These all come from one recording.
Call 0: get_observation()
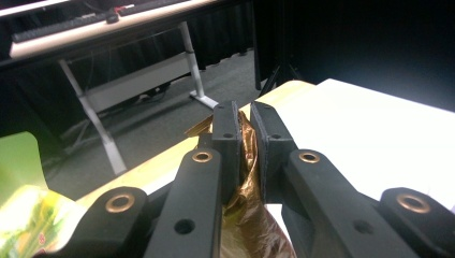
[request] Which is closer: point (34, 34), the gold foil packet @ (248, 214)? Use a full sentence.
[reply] Comparing point (34, 34) with the gold foil packet @ (248, 214), the nearer to the camera is the gold foil packet @ (248, 214).
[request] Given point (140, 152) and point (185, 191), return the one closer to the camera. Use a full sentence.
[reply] Measured from the camera, the closer of point (140, 152) and point (185, 191) is point (185, 191).
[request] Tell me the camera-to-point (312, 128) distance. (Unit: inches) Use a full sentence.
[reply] The camera sees point (312, 128) at a depth of 14.2 in.
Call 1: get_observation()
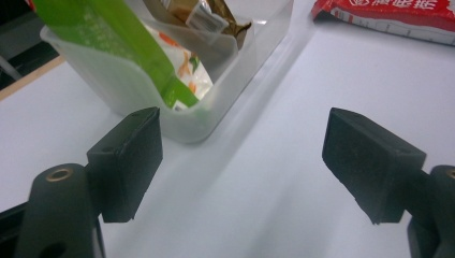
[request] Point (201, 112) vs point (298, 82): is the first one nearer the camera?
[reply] yes
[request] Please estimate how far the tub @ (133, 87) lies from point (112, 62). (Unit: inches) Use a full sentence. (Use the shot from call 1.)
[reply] Going straight from the tub @ (133, 87) to point (112, 62) covers 0.9 in.
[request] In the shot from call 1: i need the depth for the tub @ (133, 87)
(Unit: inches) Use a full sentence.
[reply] The z-distance from the camera to the tub @ (133, 87) is 7.0 in.
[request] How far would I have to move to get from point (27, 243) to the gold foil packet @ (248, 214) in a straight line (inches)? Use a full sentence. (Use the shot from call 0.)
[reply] Between point (27, 243) and the gold foil packet @ (248, 214), the distance is 3.9 in.
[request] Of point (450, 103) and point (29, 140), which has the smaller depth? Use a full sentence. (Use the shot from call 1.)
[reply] Of point (450, 103) and point (29, 140), nearest the camera position is point (450, 103).
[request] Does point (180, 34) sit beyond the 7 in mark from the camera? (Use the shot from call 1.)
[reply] yes
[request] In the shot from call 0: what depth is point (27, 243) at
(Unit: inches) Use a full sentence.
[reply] Relative to the camera, point (27, 243) sits at a depth of 4.1 in.
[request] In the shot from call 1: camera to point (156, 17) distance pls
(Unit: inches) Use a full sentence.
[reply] In camera coordinates, point (156, 17) has a depth of 8.5 in.
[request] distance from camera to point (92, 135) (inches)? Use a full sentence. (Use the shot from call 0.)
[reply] In camera coordinates, point (92, 135) has a depth of 65.6 in.
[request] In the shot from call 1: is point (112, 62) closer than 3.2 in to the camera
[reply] no
